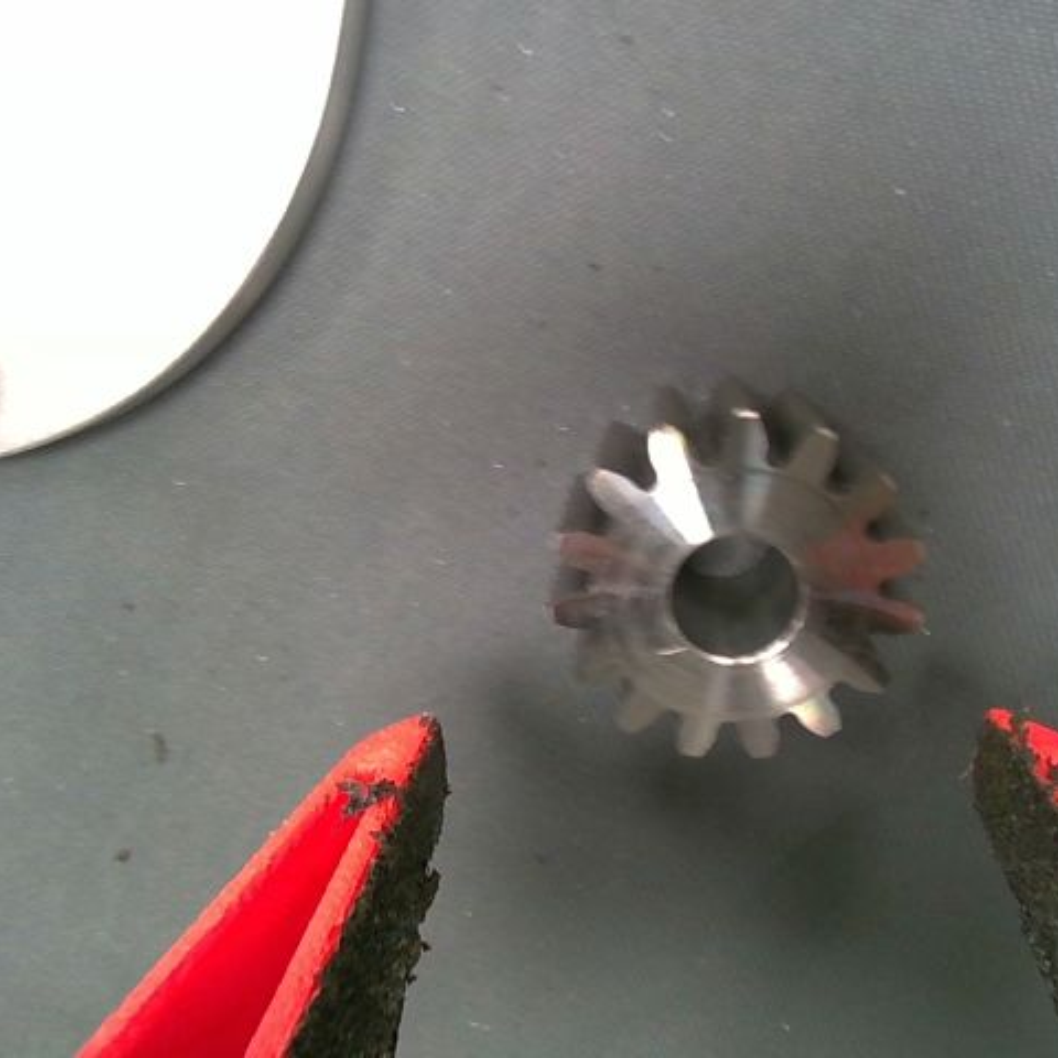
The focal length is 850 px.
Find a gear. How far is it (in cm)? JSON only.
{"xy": [726, 563], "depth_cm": 11.6}
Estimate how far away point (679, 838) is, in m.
0.137
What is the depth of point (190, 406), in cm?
11.4
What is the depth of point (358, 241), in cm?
10.7
